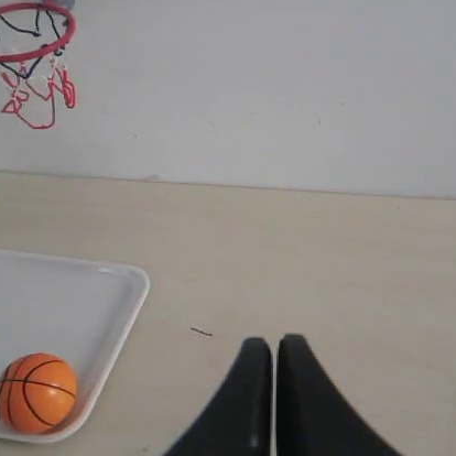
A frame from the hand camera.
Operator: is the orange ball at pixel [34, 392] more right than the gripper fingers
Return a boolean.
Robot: false
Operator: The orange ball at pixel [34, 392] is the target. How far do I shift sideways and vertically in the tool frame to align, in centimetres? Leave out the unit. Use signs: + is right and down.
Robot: (-17.4, 18.1)
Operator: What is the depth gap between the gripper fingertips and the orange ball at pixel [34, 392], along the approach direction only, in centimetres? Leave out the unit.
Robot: 23.8
